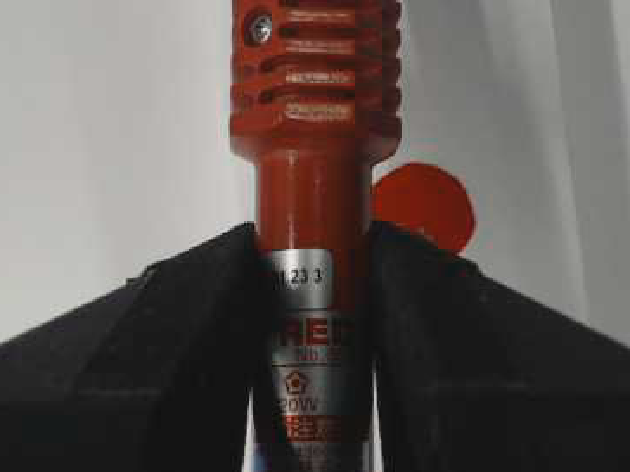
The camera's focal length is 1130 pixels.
Prompt: what depth is the handle at column 312, row 229 at
Options: 15cm | 26cm
Response: 15cm

Prompt: Estimate the true distance between the handle at column 312, row 229 and the spot at pixel column 90, row 398.
Options: 12cm | 7cm | 4cm | 2cm
Response: 7cm

Prompt: What depth would a depth sensor at the camera report for the spot at pixel column 456, row 197?
Options: 5cm | 3cm | 20cm | 10cm
Response: 20cm

Prompt: Ranking the spot at pixel column 546, row 455 and the spot at pixel column 257, row 66 by distance from the camera, which comes out farther?
Options: the spot at pixel column 257, row 66 | the spot at pixel column 546, row 455
Response: the spot at pixel column 257, row 66

Prompt: Who's closer to the camera, the spot at pixel column 90, row 398 or the spot at pixel column 319, row 372?
Options: the spot at pixel column 90, row 398 | the spot at pixel column 319, row 372
Response: the spot at pixel column 90, row 398

